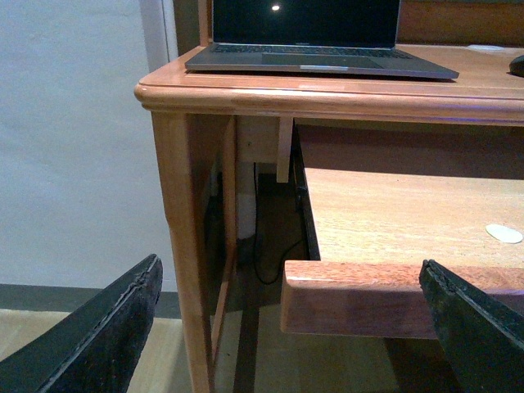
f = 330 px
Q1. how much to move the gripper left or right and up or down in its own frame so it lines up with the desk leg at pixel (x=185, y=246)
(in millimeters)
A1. left: 107 and down: 191

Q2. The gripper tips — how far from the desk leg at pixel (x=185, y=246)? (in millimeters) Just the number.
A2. 338

